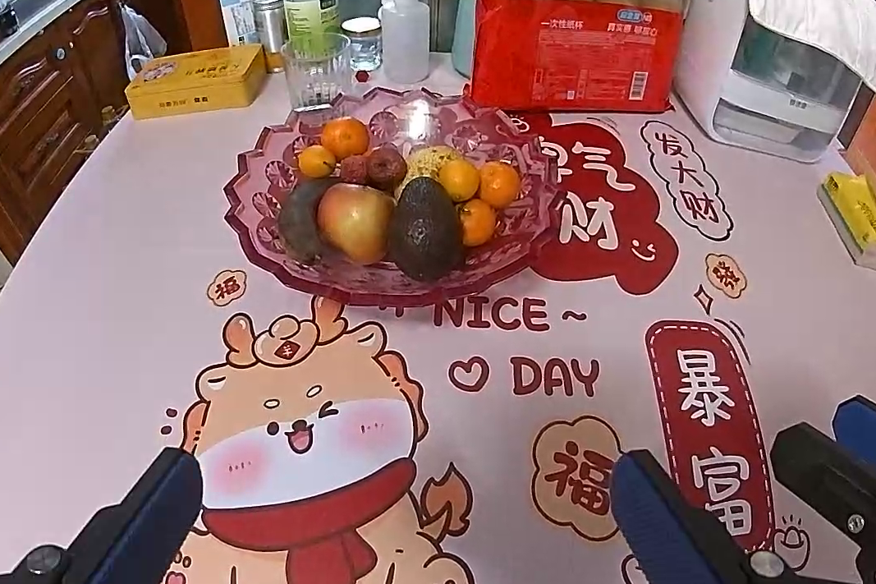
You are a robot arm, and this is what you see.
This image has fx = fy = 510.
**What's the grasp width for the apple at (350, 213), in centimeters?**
roughly 5.7 cm

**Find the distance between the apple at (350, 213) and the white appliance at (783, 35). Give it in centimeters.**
roughly 53.2 cm

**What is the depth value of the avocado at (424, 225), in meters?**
roughly 0.364 m

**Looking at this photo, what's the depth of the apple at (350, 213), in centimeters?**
roughly 37.8 cm

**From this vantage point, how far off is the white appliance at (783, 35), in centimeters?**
roughly 38.4 cm

